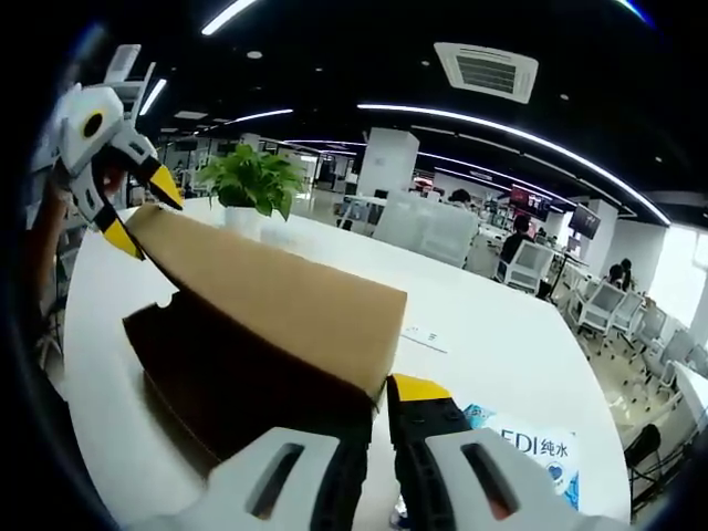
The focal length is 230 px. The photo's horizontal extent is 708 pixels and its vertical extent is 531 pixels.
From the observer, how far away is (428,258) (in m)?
0.992

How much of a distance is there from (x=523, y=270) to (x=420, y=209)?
78.66 inches

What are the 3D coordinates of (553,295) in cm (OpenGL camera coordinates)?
(282.9, -41.3, -275.9)

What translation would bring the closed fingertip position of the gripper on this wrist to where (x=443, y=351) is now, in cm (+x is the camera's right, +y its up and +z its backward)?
(12.9, -10.3, -28.7)

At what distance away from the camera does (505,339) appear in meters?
0.486

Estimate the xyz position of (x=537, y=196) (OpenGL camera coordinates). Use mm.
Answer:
(2313, 1011, -2509)

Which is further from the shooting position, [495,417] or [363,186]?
[363,186]

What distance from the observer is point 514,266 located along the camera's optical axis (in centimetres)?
229.5

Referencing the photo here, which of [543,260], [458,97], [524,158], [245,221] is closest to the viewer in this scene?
[245,221]

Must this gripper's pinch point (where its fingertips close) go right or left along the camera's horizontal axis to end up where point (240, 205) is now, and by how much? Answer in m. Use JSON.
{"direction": "left", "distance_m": 0.417}

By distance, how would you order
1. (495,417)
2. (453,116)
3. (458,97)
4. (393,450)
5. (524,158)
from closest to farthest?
(495,417)
(393,450)
(458,97)
(453,116)
(524,158)

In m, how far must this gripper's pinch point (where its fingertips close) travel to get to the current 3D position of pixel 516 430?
0.124

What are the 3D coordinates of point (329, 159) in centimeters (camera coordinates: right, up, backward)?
(-108.6, 289.1, -561.6)

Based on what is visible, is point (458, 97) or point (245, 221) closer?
point (245, 221)

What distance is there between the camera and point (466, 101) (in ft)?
8.796

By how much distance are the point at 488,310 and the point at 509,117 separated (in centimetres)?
374.5

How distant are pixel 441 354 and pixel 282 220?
3.252 feet

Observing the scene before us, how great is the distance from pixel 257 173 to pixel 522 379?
0.867 metres

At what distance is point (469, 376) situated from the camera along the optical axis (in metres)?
0.354

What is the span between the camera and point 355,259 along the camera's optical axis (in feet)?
2.575

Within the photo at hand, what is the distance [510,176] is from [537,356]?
19.753ft

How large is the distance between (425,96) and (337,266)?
3.694 m

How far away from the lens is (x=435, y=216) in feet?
3.481

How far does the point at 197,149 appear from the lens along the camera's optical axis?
4416 millimetres

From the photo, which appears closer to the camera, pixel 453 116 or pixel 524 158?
pixel 453 116

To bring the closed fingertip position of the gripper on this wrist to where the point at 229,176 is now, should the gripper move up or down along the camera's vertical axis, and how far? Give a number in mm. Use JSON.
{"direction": "up", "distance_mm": 328}

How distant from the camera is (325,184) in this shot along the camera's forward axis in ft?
19.020
